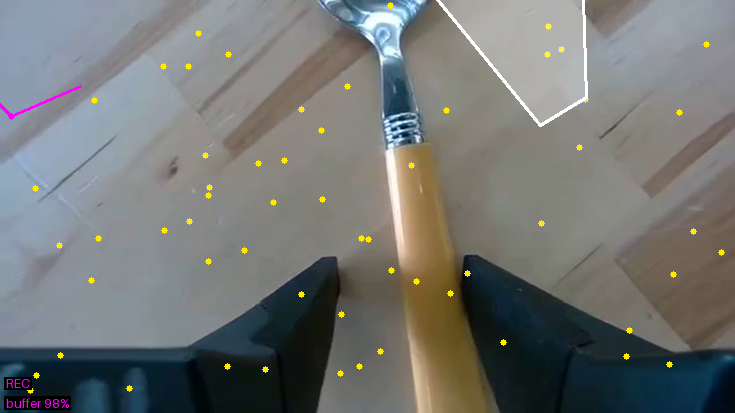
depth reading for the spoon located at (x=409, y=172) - 9.8 centimeters
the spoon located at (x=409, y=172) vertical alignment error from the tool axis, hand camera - up: 3.1 centimeters
